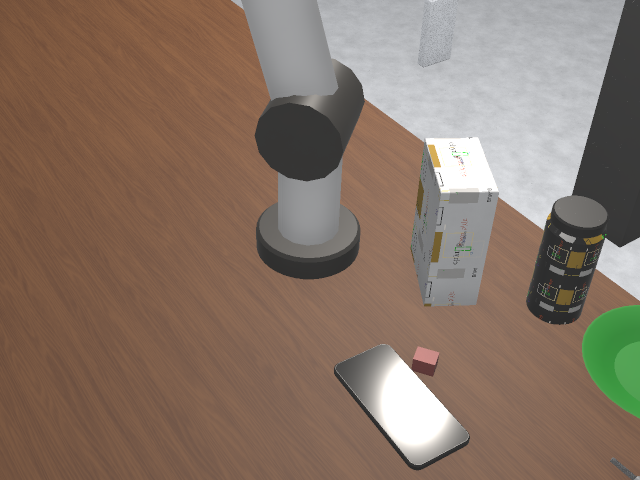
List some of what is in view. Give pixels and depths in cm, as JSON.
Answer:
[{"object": "box", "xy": [452, 220], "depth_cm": 93.3}, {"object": "jar", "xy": [567, 259], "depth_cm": 93.0}]

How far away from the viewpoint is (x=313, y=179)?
95.5 centimetres

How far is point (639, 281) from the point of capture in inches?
87.87

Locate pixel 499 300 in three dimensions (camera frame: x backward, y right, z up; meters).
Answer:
(-1.029, 0.216, -0.073)

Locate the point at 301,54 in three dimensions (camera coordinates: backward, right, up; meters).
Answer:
(-0.887, -0.019, 0.192)

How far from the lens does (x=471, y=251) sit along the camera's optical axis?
0.964m

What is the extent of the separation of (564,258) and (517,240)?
18.6 centimetres

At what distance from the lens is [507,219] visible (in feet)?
3.771

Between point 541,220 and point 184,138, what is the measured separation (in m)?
1.413

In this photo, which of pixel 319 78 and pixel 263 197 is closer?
pixel 319 78

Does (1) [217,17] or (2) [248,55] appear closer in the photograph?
(2) [248,55]

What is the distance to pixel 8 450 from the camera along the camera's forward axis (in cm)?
84.4

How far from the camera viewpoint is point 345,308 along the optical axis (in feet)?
3.314

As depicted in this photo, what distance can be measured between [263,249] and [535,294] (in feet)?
1.075

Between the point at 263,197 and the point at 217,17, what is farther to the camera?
the point at 217,17

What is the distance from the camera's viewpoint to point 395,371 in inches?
36.48

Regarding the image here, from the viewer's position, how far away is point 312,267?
40.51 inches

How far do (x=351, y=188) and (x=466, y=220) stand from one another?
11.31 inches
